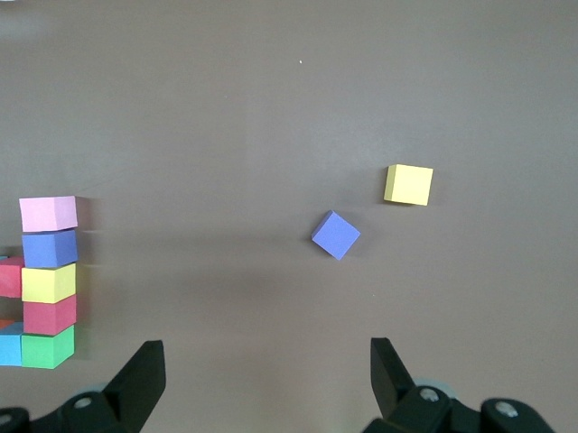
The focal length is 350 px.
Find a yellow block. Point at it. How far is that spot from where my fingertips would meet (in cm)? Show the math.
Where the fingertips would meet: at (268, 345), depth ≈ 16.4 cm
Yellow block: at (408, 182), depth ≈ 57.9 cm
Forward = object depth − fingertip depth = 57.9 − 16.4 = 41.5 cm
Right of the fingertips ≈ 20.6 cm
Down from the fingertips ≈ -11.8 cm
Total distance = √(forward² + right² + down²) = √(41.5² + 20.6² + (-11.8)²) = 47.8 cm
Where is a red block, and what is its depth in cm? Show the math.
Position in the image: (11, 266)
Edge pixels: (12, 257), (12, 297)
Size in pixels = 297 − 257 = 40 px
Physical size ≈ 7.5 cm
Depth = focal length × physical size / size in pixels = 350 × 7.5 / 40 = 65.6 cm
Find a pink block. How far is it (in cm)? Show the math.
Position in the image: (47, 319)
Edge pixels: (48, 304), (53, 334)
Size in pixels = √((53 − 48)² + (334 − 304)²) = 30 px
Physical size ≈ 5.7 cm
Depth = focal length × physical size / size in pixels = 350 × 5.7 / 30 = 66.5 cm
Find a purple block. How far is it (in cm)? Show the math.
Position in the image: (334, 234)
Edge pixels: (319, 223), (350, 247)
Size in pixels = √((350 − 319)² + (247 − 223)²) = 39 px
Physical size ≈ 6.6 cm
Depth = focal length × physical size / size in pixels = 350 × 6.6 / 39 = 59.2 cm
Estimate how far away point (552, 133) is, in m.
0.616
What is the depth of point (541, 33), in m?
0.600
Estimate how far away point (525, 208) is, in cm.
63.2
